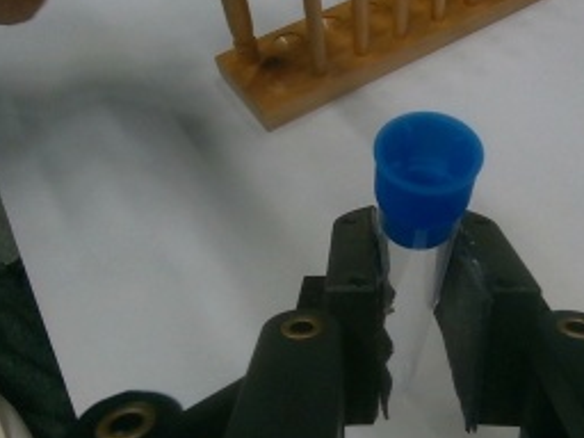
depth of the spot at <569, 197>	24 cm
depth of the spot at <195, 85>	33 cm
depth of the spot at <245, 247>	25 cm
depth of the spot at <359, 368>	8 cm
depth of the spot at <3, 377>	27 cm
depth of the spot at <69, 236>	27 cm
